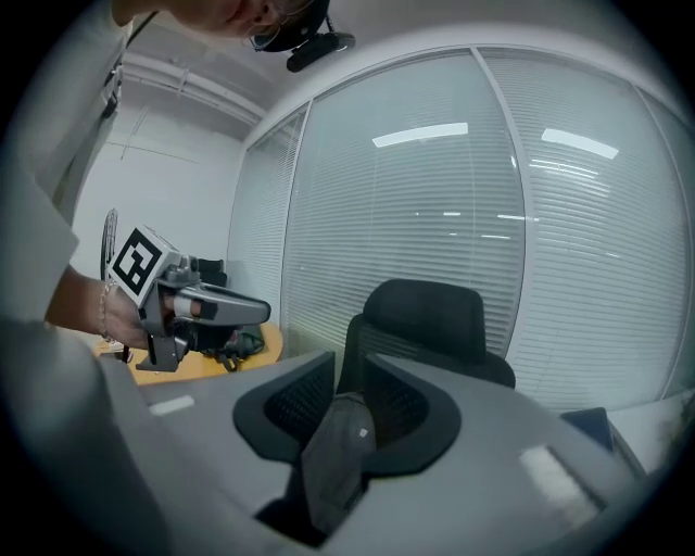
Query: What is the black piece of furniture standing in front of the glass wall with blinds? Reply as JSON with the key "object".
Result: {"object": "office chair"}
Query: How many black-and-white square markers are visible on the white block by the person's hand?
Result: One marker
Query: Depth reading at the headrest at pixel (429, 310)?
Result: 15.9 inches
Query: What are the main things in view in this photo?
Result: In view are a person holding a gripper device, a black office chair, glass panels with blinds, a wooden-coloured table and the camera's own gripper jaws.
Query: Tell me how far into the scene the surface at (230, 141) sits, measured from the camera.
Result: 54.4 inches
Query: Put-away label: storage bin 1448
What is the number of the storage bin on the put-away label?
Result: The storage bin number is 1448.
